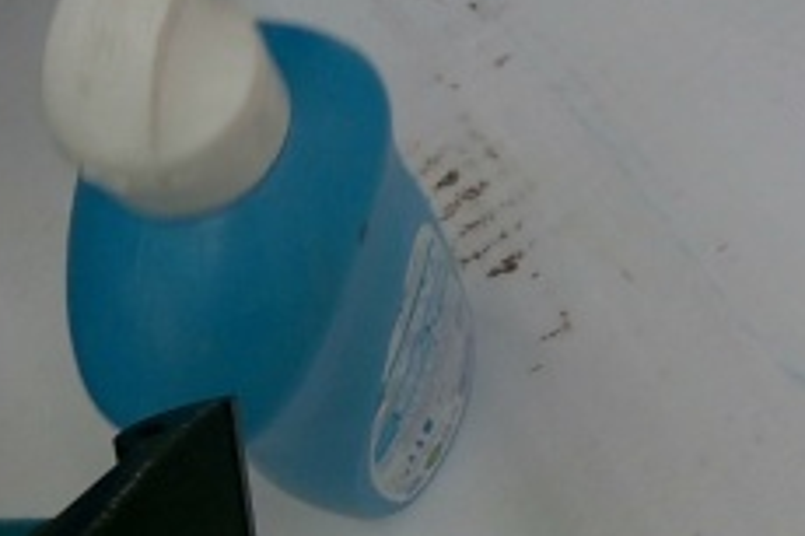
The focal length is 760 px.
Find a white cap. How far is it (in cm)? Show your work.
Pixel: (166, 89)
Edges: (43, 87), (281, 87)
Size in pixels = 281 - 43 = 238 px
True size ≈ 3.2 cm
Depth = focal length * true size / size in pixels = 760 * 3.2 / 238 = 10.2 cm
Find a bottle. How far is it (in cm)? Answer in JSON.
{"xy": [264, 285], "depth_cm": 13.2}
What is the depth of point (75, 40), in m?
0.099
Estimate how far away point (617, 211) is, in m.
0.305
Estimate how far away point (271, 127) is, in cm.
12.0
